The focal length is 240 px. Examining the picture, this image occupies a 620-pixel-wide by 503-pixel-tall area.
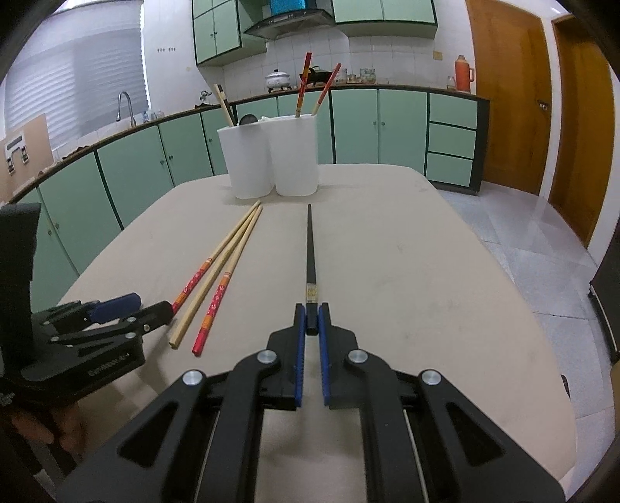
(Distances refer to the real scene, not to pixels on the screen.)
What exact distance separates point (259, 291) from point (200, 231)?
160mm

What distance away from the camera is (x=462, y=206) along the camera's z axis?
1.380 meters

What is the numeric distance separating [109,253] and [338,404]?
413 mm

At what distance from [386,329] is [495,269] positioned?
0.142 m

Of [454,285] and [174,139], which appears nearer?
[454,285]

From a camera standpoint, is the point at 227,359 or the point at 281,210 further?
the point at 281,210

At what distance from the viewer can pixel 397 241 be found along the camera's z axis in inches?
9.53

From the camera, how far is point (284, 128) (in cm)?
29.6

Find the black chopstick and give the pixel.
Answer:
(310, 248)

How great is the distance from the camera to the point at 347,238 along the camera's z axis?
255mm

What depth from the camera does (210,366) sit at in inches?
5.56

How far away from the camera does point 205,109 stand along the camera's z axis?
61.37 inches

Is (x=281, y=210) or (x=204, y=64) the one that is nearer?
(x=281, y=210)

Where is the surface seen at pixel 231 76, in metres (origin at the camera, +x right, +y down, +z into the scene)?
(-0.946, -2.105, 2.120)

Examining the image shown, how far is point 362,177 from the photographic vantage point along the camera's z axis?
0.413 meters

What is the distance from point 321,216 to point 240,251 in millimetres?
113

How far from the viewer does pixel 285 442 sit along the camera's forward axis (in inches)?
3.92

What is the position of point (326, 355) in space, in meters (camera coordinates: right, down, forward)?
(0.006, 0.040, 0.087)
